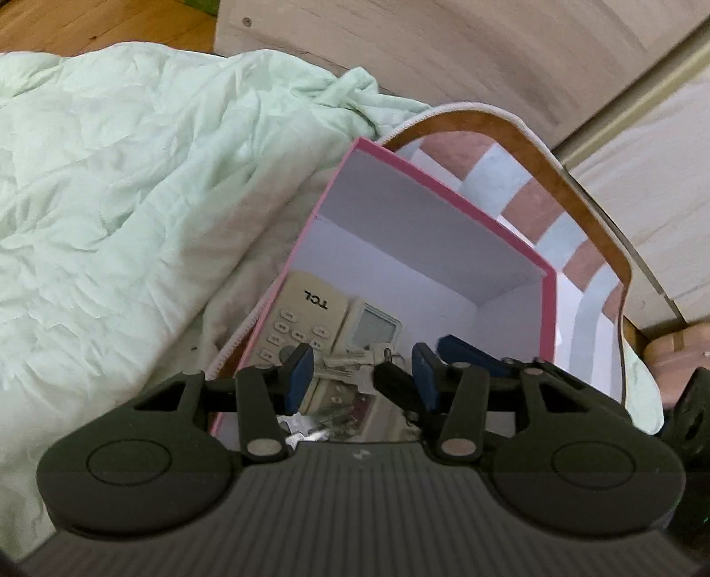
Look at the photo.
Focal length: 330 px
foreground pick, the point at x=517, y=152 vs the point at x=320, y=15:
the point at x=320, y=15
foreground pick, the point at x=403, y=507 vs the point at x=229, y=215:
the point at x=403, y=507
foreground pick, the point at x=158, y=275 vs the point at x=380, y=128:
the point at x=158, y=275
range to the point at x=599, y=360:
414 mm
Euclidean the point at x=403, y=507–the point at x=599, y=360:
537 mm
the point at x=158, y=275–the point at x=517, y=152 distance:
388 mm
